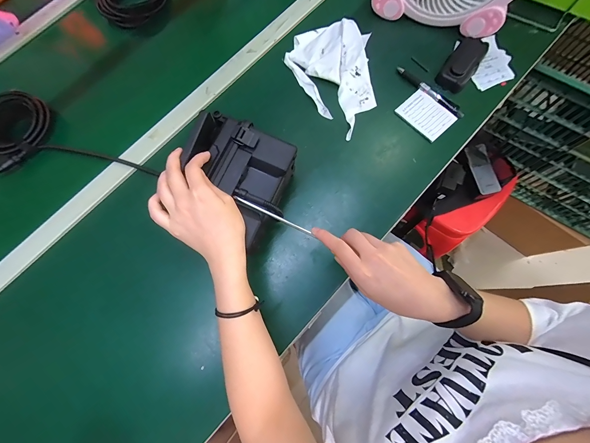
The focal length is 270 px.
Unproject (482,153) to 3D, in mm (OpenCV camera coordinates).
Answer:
(456, -166, 672)

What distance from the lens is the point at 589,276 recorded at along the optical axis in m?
1.224

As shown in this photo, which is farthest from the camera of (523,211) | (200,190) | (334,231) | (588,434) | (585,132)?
(523,211)

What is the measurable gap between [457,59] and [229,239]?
49.0 centimetres

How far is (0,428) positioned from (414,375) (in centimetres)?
64.1

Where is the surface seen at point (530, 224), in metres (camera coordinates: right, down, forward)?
(0.772, 0.009, 0.909)

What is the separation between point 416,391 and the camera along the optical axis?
0.322 meters

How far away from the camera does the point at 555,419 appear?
195 millimetres

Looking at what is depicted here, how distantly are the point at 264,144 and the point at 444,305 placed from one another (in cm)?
29.8

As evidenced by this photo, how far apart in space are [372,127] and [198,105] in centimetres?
32.4

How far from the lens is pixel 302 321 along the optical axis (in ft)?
1.360

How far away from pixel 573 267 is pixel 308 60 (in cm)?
144.7

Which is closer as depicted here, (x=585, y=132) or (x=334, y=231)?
(x=334, y=231)

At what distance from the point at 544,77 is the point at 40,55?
115.8 centimetres

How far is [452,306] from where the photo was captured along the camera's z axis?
310 millimetres

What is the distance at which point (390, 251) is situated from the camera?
12.64 inches

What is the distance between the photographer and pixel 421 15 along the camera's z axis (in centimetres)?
50.4

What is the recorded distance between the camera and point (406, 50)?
1.651 feet

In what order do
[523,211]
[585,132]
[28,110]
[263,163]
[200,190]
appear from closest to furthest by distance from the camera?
[200,190] < [263,163] < [28,110] < [585,132] < [523,211]

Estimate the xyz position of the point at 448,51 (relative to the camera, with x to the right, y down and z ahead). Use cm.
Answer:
(28.6, -31.6, 50.9)

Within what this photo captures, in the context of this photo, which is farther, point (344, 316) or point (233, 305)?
point (344, 316)

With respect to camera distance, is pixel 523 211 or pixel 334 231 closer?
pixel 334 231

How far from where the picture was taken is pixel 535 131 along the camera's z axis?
66.0cm
